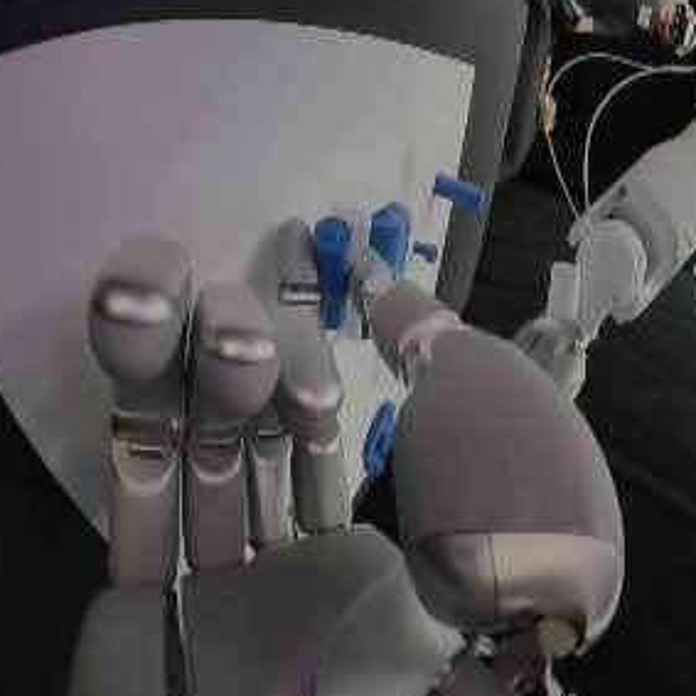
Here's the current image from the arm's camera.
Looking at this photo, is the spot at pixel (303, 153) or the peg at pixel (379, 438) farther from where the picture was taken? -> The peg at pixel (379, 438)
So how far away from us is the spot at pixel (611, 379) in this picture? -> 1143 mm
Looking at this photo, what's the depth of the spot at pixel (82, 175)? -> 63 mm
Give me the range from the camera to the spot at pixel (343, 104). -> 136 mm
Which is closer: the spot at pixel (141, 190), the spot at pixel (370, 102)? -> The spot at pixel (141, 190)
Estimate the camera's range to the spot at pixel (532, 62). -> 1031 mm
